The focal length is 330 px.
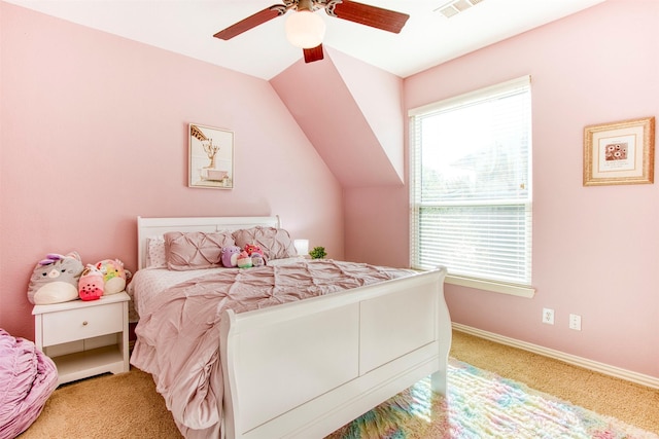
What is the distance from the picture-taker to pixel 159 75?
2943 mm

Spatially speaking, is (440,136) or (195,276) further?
(440,136)

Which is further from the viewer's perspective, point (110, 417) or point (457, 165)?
point (457, 165)

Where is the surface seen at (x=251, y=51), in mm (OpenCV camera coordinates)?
(-709, -1532, 3004)

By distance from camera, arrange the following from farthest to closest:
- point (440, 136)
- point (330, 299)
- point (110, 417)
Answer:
point (440, 136), point (110, 417), point (330, 299)

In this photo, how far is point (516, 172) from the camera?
281cm

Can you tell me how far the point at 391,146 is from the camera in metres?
3.54

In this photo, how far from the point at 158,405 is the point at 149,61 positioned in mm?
2730

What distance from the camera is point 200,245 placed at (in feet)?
8.85

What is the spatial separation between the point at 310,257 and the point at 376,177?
1218 mm

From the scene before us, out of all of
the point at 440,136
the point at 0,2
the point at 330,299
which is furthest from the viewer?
the point at 440,136

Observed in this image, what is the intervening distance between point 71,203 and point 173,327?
1.70 meters

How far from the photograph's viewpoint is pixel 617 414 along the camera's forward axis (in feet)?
6.18

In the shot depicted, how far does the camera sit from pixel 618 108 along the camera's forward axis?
7.46 ft

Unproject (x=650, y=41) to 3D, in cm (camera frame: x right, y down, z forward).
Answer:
(208, -116, 214)

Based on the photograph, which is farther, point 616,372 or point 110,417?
point 616,372

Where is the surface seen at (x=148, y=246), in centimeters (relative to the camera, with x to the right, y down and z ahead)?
(-151, 22, 275)

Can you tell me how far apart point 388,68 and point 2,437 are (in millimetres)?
3895

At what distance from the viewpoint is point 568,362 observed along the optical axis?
2520mm

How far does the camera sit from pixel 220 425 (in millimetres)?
1241

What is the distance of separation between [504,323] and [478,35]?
2484 mm

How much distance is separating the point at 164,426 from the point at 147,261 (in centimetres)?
139

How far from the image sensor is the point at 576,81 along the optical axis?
8.05ft
